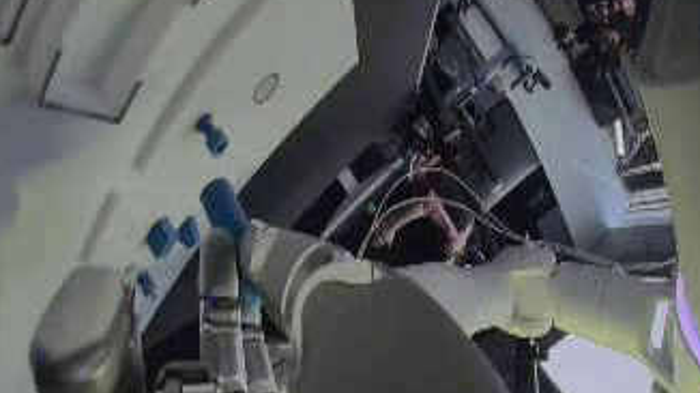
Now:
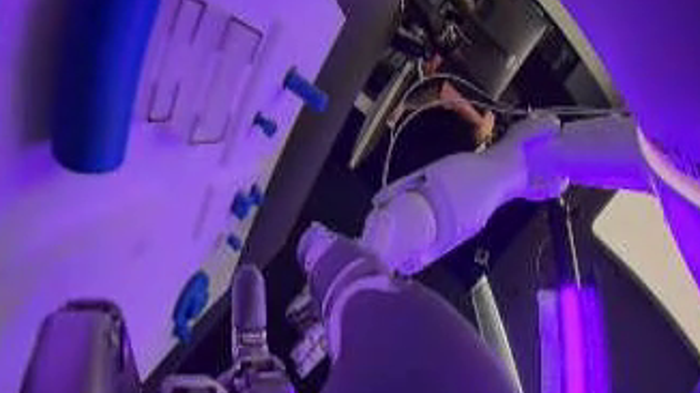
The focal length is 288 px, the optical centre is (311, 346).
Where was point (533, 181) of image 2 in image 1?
[517, 314]
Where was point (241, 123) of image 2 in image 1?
[176, 116]
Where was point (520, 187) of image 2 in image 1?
[502, 317]
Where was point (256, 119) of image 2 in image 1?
[201, 121]
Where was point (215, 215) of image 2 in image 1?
[120, 237]
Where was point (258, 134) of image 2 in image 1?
[200, 144]
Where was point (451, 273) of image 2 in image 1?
hidden
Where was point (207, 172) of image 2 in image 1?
[106, 168]
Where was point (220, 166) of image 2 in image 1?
[132, 168]
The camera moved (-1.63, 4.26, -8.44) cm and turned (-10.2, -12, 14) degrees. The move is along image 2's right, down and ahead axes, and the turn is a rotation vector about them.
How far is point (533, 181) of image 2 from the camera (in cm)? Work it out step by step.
In image 1: (517, 314)
Lens distortion: too large to triangulate
Depth ≈ 36.9 cm
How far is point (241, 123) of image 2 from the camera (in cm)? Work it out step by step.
In image 1: (176, 116)
Lens distortion: too large to triangulate
Depth ≈ 21.7 cm
